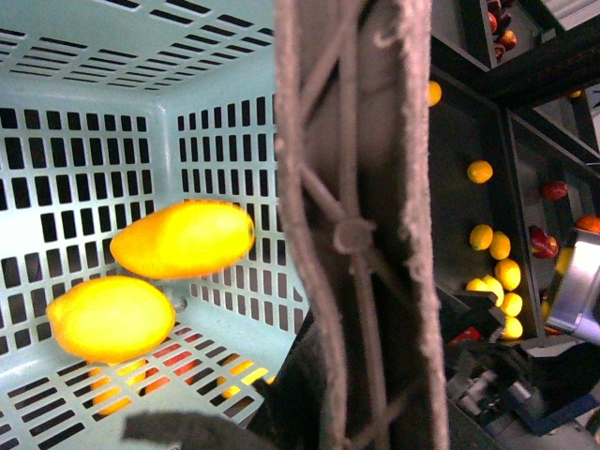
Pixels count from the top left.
<question>From this vantage point, how far off is the point at column 103, row 224 in cm? Return JSON.</question>
<answer>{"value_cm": 30.4}</answer>
<question>Tell me the distance from the camera to the point at column 160, row 378. I need it in cm. Return JSON.</question>
<answer>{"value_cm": 27.4}</answer>
<question>Measure how far the point at column 103, row 224 and the point at column 162, row 330 are from each other. I need it in cm. Return JSON.</question>
<answer>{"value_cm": 10.0}</answer>
<question>What's the 3D distance the point at column 220, row 265 to the point at column 160, row 378 in cm? Return JSON.</question>
<answer>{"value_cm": 9.3}</answer>
<question>Quick one: depth of the point at column 220, row 265 in cm? Return JSON.</question>
<answer>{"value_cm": 28.2}</answer>
<question>How far from the camera would you say the point at column 162, row 330 is in cm? Return JSON.</question>
<answer>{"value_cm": 28.5}</answer>
